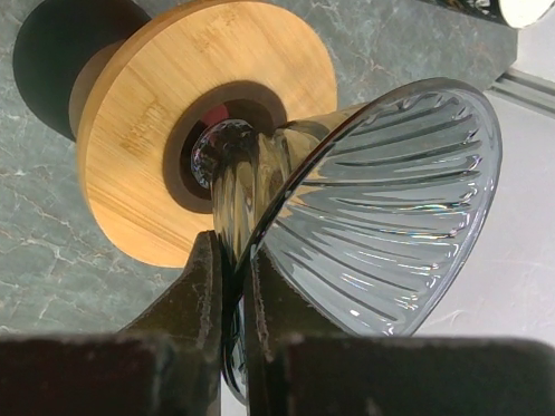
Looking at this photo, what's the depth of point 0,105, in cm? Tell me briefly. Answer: Point 0,105 is at a depth of 26.5 centimetres.
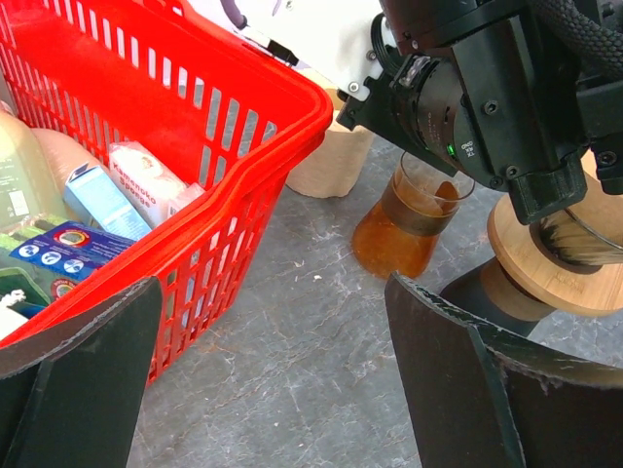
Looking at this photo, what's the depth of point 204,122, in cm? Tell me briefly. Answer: Point 204,122 is at a depth of 29.2 centimetres.
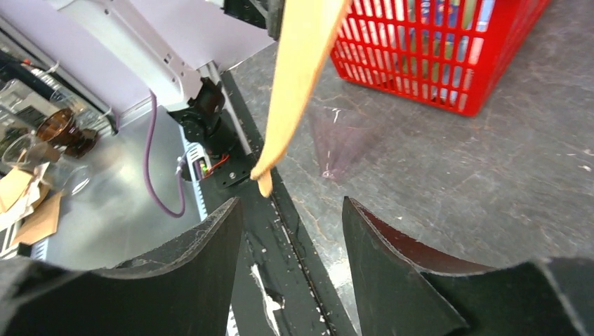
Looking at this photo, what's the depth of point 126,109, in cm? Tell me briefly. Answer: Point 126,109 is at a depth of 78.4 centimetres.
